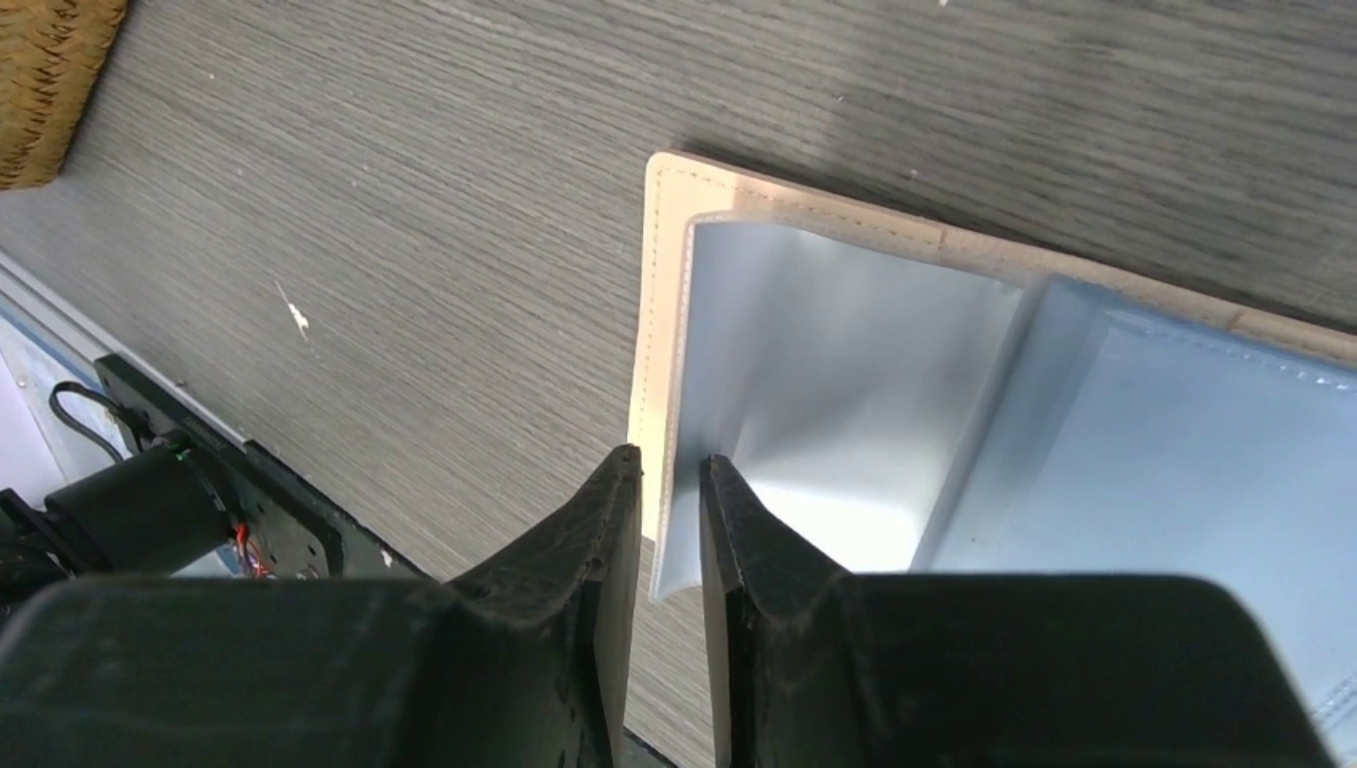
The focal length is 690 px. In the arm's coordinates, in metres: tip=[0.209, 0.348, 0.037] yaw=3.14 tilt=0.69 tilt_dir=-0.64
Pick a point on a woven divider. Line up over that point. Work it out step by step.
Woven divider: at (36, 119)
Where the gripper would land: (675, 458)
Error right in the image ~ -0.286 m
Error up in the image ~ 0.051 m
Image right, in the arm's axes = (cos(yaw), sin(yaw)) = (cos(3.14), sin(3.14)) = (-1.000, 0.002)
Image up, in the arm's axes = (-sin(yaw), cos(yaw)) = (-0.002, -1.000)
Move = error right * image right + error up * image up = -0.286 * (-1.000, 0.002) + 0.051 * (-0.002, -1.000) = (0.286, -0.052) m
New position = tip + move = (0.209, 0.348) + (0.286, -0.052) = (0.495, 0.296) m
Distance to move = sqrt(0.286**2 + (-0.052)**2) = 0.291 m
Lined up to begin with (within 0.02 m)? 0.291 >= 0.02, so no
